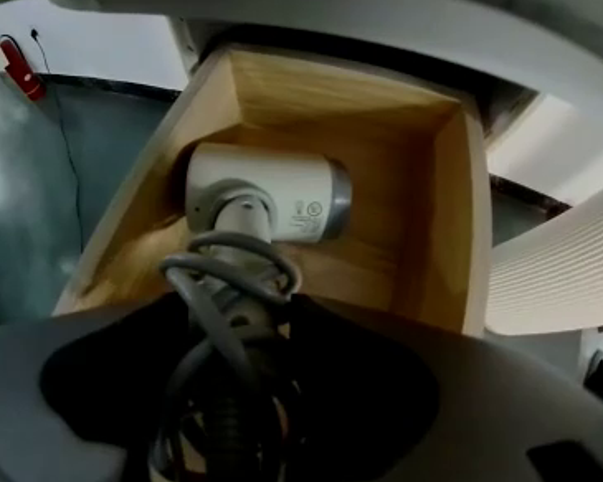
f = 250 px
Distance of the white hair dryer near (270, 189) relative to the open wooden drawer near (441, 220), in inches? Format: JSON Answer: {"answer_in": 5.1}
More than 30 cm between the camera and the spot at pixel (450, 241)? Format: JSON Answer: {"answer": false}
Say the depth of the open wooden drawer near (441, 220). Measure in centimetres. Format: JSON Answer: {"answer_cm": 18.3}
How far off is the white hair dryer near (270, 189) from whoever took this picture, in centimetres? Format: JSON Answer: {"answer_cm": 13.9}
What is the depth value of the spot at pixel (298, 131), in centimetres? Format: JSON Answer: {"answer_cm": 24.0}
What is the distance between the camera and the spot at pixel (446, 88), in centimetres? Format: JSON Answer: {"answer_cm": 16.7}
